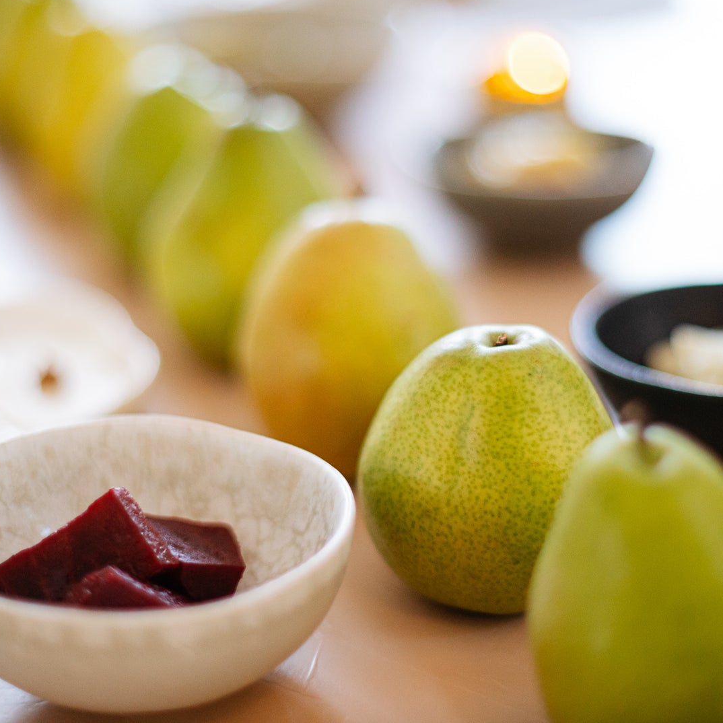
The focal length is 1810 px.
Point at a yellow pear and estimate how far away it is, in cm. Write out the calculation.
Pixel: (336, 324)
Endpoints: (299, 445), (374, 202)
Size in the image = √((374 - 299)² + (445 - 202)²) = 254 px
Physical size ≈ 8.6 cm
Distance = focal length · physical size / size in the image = 1810 · 8.6 / 254 = 61.3 cm
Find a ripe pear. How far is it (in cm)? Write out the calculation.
Pixel: (474, 462)
Endpoints: (427, 596), (526, 325)
Size in the image = √((526 - 427)² + (596 - 325)²) = 289 px
Physical size ≈ 8.4 cm
Distance = focal length · physical size / size in the image = 1810 · 8.4 / 289 = 52.6 cm
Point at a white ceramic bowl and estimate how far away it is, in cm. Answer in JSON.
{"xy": [161, 482], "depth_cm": 55.8}
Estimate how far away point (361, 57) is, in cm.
100.3
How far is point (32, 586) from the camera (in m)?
0.50
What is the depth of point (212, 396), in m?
0.70
